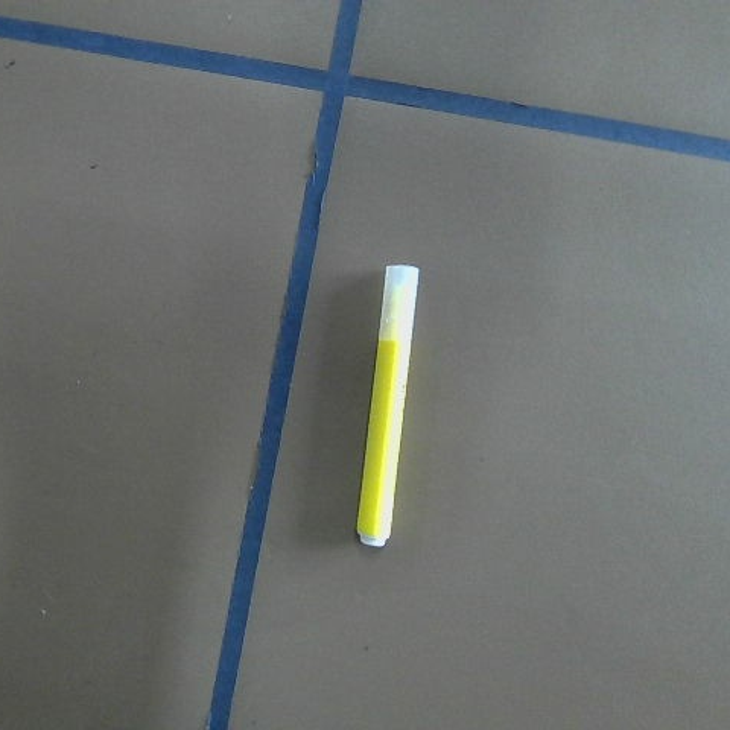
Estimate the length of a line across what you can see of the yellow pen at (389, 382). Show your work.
Actual size ≈ 13.2 cm
Edges: (372, 544), (402, 265)
Size in pixels = √((402 − 372)² + (544 − 265)²) = 281 px
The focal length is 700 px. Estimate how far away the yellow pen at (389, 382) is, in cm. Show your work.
Distance = focal length × actual size ÷ size in pixels = 700 × 13.2 ÷ 281 = 32.9 cm
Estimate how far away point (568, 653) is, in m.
0.339
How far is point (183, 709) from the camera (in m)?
0.343
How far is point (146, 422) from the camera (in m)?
0.344
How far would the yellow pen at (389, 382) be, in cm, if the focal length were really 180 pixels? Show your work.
Distance = focal length × actual size ÷ size in pixels = 180 × 13.2 ÷ 281 = 8.5 cm
